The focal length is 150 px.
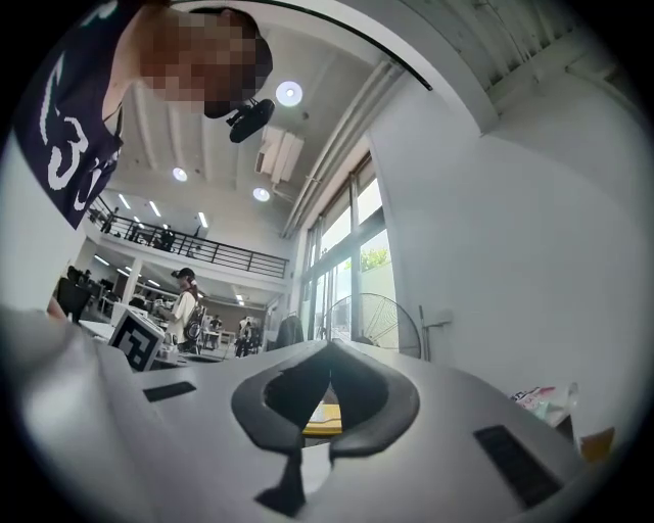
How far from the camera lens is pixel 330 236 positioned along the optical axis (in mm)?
3893

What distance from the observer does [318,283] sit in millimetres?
3860

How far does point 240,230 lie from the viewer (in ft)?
16.587

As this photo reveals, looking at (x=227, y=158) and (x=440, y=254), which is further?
(x=227, y=158)

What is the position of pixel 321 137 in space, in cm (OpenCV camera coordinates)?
(-24.7, -342.5, 347.6)

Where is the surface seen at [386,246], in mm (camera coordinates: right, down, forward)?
(771, -237, 2035)

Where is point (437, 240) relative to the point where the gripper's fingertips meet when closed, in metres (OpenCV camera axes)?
(0.830, -0.233, 0.932)

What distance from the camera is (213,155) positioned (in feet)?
12.344

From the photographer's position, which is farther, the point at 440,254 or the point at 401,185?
the point at 401,185

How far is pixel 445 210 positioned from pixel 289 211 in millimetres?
5639

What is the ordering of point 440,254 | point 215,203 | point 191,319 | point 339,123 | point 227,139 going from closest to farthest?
point 440,254 < point 191,319 < point 339,123 < point 227,139 < point 215,203

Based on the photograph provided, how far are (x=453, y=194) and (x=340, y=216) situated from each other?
2.870 meters

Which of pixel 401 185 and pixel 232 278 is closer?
pixel 401 185

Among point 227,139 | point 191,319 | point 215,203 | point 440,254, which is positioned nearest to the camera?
point 440,254

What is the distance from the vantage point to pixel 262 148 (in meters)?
3.167

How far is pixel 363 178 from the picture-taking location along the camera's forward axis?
313.1 cm

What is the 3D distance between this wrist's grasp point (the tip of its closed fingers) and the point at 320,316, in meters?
3.332

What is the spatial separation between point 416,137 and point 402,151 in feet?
0.829

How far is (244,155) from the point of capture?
12.656 ft

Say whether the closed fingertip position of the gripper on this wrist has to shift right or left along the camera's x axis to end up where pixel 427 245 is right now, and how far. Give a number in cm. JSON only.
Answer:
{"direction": "right", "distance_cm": 78.4}

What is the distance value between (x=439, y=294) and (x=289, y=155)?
4638 mm

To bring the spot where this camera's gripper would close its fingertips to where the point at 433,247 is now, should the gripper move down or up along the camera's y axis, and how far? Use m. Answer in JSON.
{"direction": "up", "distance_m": 0.179}

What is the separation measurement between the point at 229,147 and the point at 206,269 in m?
3.991

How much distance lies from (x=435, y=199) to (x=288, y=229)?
5.247 meters

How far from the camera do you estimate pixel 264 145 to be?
320.7 centimetres

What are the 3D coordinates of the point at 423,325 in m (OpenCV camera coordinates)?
(0.650, 0.429, 0.942)

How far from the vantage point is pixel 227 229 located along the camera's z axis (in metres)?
4.847
